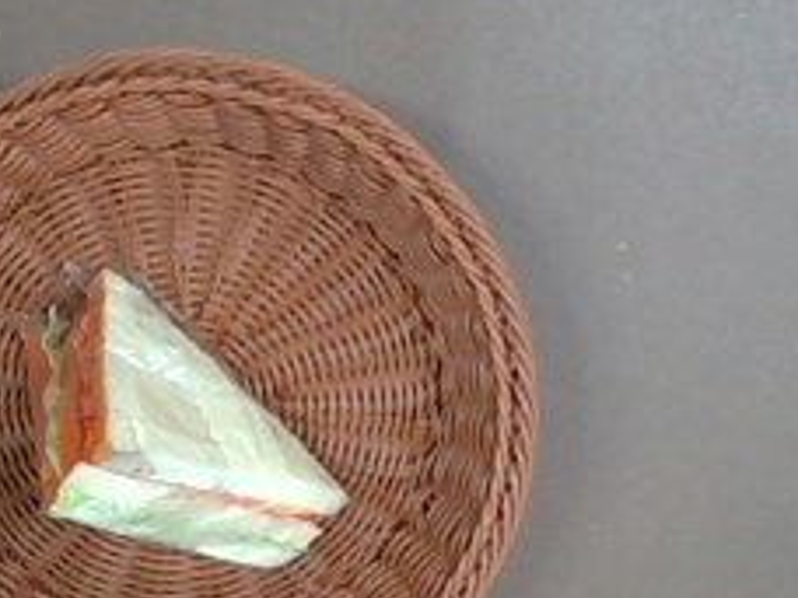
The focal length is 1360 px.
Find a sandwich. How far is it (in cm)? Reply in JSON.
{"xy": [173, 431], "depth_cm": 50.4}
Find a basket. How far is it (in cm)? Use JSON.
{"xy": [397, 529], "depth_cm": 59.9}
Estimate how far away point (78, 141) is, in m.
0.559
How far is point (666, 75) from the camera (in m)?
0.584
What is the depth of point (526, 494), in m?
0.558
